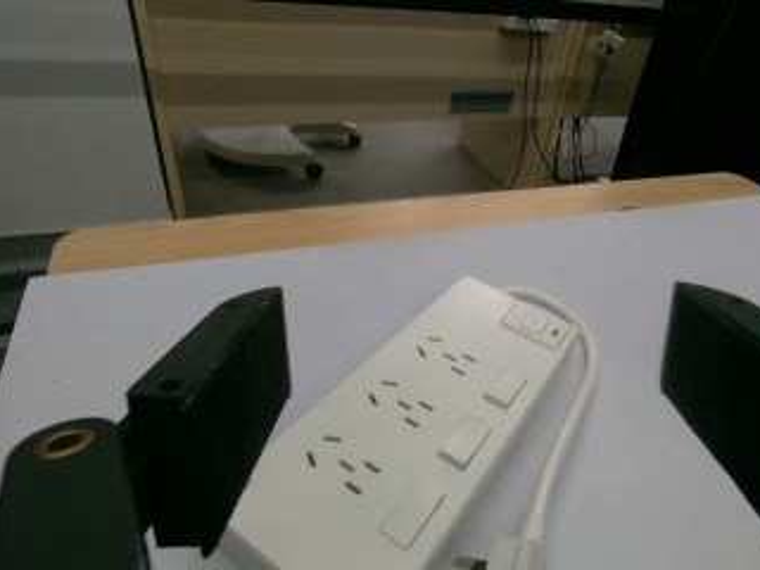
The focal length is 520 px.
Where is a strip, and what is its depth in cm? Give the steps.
Pixel: (419, 428)
Edge pixels: (336, 390), (480, 485)
Apparent size = √((480 - 336)² + (485 - 390)²) = 173 px
Real size ≈ 8.4 cm
Distance = focal length · real size / apparent size = 520 · 8.4 / 173 = 25.2 cm
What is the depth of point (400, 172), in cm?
195.3
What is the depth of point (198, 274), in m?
0.36
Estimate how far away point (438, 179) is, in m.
1.94
